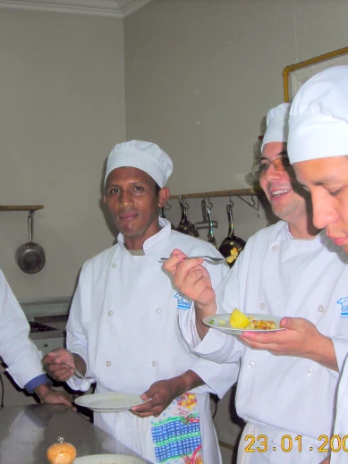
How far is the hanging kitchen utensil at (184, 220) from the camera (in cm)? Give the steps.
Opposite edges: (179, 196), (197, 237)
Physical span ~ 25.3 cm
Span in pixels = sqrt((197 - 179)**2 + (237 - 196)**2) = 45 px
Focal length ~ 610 px
Distance = focal length * physical span / span in pixels = 610 * 25.3 / 45 = 343.0 cm
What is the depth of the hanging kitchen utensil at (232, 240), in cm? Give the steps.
Opposite edges: (230, 202), (230, 266)
Physical span ~ 32.5 cm
Span in pixels = 266 - 202 = 64 px
Distance = focal length * physical span / span in pixels = 610 * 32.5 / 64 = 309.8 cm
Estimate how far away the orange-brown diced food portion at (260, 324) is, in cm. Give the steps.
Opposite edges: (248, 324), (278, 325)
Physical span ~ 7.5 cm
Span in pixels = sqrt((278 - 248)**2 + (325 - 324)**2) = 30 px
Distance = focal length * physical span / span in pixels = 610 * 7.5 / 30 = 152.5 cm
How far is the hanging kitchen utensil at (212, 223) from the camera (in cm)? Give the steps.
Opposite edges: (209, 199), (211, 243)
Physical span ~ 23.3 cm
Span in pixels = sqrt((211 - 209)**2 + (243 - 199)**2) = 44 px
Distance = focal length * physical span / span in pixels = 610 * 23.3 / 44 = 323.0 cm
